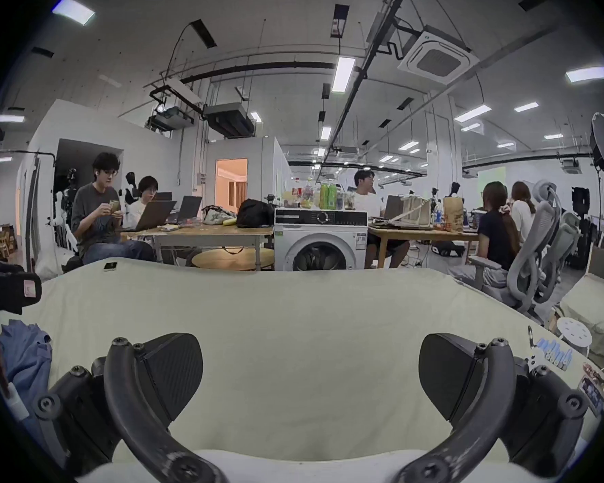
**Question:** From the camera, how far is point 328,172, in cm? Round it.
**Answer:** 765 cm.

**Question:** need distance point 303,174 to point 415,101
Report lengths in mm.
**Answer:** 5465 mm.

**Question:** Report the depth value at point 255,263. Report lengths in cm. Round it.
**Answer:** 127 cm.

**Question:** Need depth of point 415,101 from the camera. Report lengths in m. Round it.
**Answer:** 5.14 m.

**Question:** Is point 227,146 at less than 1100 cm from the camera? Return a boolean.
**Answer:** True

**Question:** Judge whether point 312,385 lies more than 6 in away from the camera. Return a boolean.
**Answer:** True

